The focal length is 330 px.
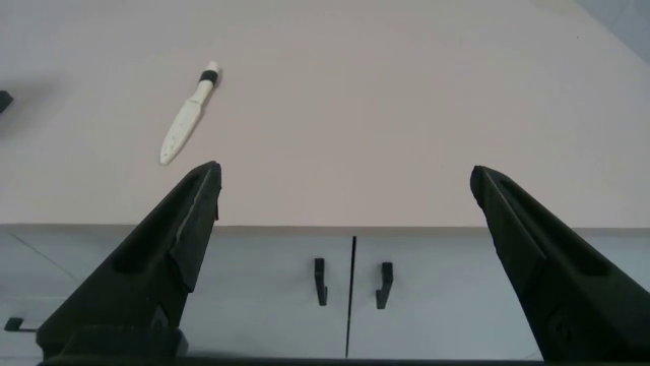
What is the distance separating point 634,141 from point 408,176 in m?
0.27

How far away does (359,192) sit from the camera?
0.35 metres

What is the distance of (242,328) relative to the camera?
0.64 m

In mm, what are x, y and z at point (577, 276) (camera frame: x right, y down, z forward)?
(58, 21, 75)

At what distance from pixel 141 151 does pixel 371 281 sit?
33.6cm

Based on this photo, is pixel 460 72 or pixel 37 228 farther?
pixel 460 72

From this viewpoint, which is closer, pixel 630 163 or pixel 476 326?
pixel 630 163

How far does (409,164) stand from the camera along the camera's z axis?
0.38m

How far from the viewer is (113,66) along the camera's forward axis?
1.721 ft

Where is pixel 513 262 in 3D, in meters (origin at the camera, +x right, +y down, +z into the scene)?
(0.056, 0.024, 0.098)

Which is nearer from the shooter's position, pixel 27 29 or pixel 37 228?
pixel 37 228

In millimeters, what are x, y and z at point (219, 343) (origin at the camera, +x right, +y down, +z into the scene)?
(-229, 354, 728)

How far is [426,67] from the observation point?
498 mm

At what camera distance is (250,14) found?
0.63 m

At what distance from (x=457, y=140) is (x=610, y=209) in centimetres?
16.3

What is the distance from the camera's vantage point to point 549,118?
416 millimetres

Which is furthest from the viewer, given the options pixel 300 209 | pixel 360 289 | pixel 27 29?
pixel 27 29

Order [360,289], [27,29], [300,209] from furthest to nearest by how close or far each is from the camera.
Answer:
[27,29] → [360,289] → [300,209]

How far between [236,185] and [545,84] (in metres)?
0.44

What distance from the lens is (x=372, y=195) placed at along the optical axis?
351mm

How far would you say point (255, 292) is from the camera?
19.28 inches

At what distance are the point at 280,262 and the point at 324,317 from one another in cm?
20.6

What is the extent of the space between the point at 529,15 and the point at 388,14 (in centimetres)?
25.6
